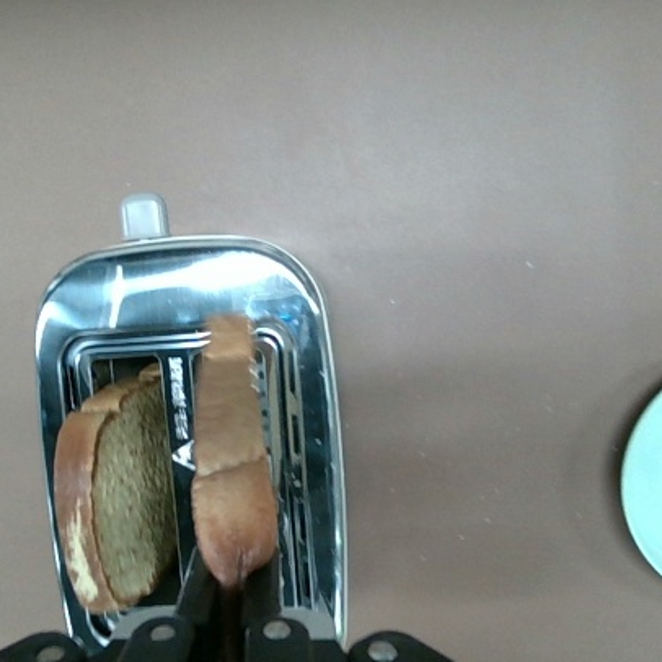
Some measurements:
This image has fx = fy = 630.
the narrow-looking brown bread slice @ (233, 494) width across ... 0.7 inches
